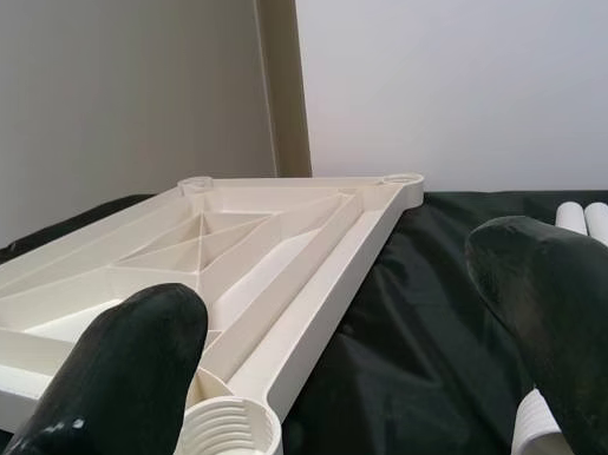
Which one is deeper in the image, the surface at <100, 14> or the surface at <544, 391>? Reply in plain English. Comparing how far the surface at <544, 391> and the surface at <100, 14> are from the camera, the farther is the surface at <100, 14>.
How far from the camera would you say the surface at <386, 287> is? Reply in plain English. From the viewpoint of this photo, the surface at <386, 287> is 40.7 cm away.
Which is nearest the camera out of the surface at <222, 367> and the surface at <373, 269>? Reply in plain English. Between the surface at <222, 367> and the surface at <373, 269>, the one closer to the camera is the surface at <222, 367>.
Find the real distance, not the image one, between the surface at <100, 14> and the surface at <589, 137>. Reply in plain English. The distance of the surface at <100, 14> from the surface at <589, 137> is about 80.7 cm.
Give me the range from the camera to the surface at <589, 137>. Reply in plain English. Relative to the camera, the surface at <589, 137> sits at a depth of 55.2 cm.
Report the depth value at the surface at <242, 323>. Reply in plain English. In camera coordinates, the surface at <242, 323> has a depth of 29.4 cm.
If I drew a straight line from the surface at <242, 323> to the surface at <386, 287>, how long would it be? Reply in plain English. The distance of the surface at <242, 323> from the surface at <386, 287> is about 15.7 cm.
